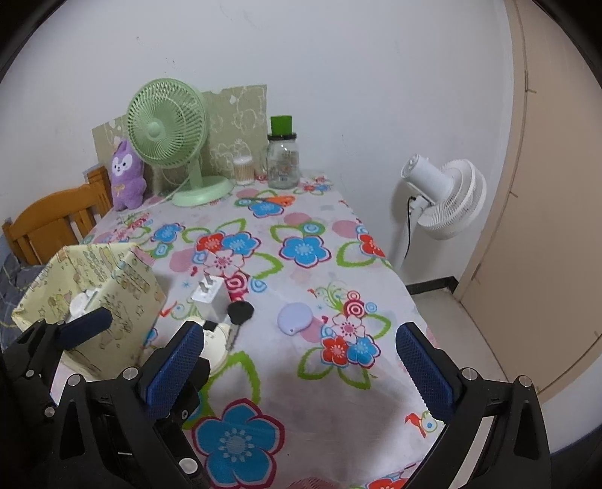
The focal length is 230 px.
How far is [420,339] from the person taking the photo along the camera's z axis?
0.287 feet

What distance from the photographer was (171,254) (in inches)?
14.52

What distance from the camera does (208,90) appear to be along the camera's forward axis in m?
0.492

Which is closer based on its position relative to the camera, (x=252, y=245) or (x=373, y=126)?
(x=252, y=245)

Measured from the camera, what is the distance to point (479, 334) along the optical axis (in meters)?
0.958

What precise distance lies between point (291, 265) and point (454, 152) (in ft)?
2.741

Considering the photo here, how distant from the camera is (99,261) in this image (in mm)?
236

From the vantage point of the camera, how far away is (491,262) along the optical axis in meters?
0.882

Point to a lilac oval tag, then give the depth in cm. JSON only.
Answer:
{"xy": [295, 318], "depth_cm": 25.9}

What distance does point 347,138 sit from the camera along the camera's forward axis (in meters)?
0.648

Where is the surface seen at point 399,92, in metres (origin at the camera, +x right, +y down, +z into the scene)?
(0.325, -0.531, 0.552)

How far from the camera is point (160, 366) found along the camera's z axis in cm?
7.0

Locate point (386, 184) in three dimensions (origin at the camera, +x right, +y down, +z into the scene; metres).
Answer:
(0.317, -0.262, 0.763)

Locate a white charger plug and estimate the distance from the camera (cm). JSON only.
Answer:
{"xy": [210, 297], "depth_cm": 23.7}

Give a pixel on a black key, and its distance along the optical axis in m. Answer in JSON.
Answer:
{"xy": [240, 312], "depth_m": 0.268}

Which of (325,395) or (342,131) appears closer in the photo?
(325,395)

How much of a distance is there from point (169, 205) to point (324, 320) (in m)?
0.509

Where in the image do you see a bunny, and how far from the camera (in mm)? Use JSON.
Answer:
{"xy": [216, 348], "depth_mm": 224}

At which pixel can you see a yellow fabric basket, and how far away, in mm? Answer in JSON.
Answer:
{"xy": [124, 289], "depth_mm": 197}

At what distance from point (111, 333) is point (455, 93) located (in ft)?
3.562

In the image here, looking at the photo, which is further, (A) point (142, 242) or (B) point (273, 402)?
(A) point (142, 242)

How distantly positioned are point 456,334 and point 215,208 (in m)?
1.266

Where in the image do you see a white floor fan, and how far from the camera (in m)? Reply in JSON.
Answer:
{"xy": [444, 199], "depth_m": 0.587}
